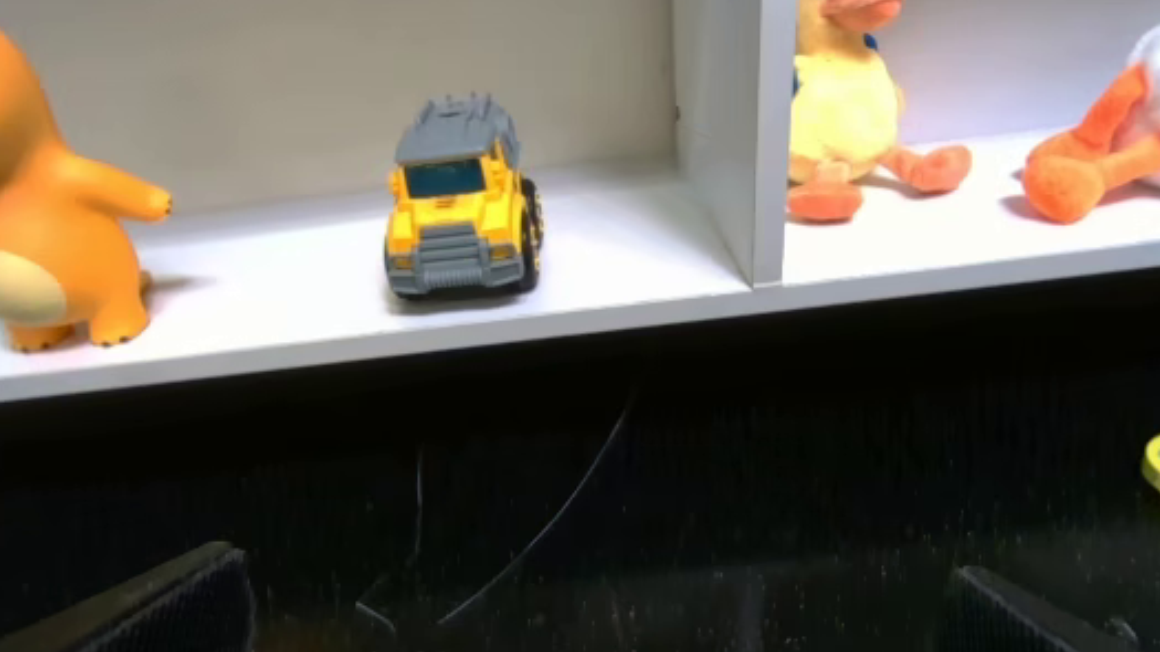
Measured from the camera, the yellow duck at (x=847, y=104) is 13.2 in away.
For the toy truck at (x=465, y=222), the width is 2.5 in.
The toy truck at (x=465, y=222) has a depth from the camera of 11.9 in.
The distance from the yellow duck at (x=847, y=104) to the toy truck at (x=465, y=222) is 7.5 in.
